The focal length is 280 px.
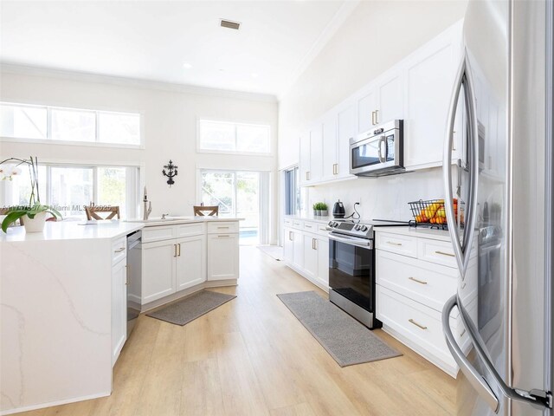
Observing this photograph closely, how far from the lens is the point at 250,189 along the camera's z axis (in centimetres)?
720

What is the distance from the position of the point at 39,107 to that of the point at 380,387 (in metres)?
7.46

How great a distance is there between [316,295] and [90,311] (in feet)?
7.85

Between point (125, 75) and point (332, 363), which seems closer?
point (332, 363)

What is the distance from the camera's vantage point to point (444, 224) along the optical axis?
6.70 feet

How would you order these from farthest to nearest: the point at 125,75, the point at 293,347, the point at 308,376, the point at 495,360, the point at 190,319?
the point at 125,75, the point at 190,319, the point at 293,347, the point at 308,376, the point at 495,360

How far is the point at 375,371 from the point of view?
1.85 meters

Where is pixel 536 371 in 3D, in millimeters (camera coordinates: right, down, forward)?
(433, 273, 464)

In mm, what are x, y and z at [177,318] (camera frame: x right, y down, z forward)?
(-966, 1066, 2682)

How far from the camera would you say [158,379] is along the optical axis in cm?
177

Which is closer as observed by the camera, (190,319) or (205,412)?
(205,412)

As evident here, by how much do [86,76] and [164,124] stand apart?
1.74 metres

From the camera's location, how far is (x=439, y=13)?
2.38 m

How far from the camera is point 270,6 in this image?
150 inches

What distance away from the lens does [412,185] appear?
2758mm

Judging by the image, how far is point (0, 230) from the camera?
1903 mm

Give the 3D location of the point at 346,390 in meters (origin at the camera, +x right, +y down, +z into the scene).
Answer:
(0.42, 1.09, 1.67)

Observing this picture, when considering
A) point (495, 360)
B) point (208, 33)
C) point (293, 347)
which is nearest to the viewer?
point (495, 360)

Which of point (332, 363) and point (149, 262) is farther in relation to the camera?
point (149, 262)

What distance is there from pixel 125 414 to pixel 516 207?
1.91 m

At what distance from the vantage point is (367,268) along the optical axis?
2467 mm

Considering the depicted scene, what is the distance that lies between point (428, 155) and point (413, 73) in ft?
2.38

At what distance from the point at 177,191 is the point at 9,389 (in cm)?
516
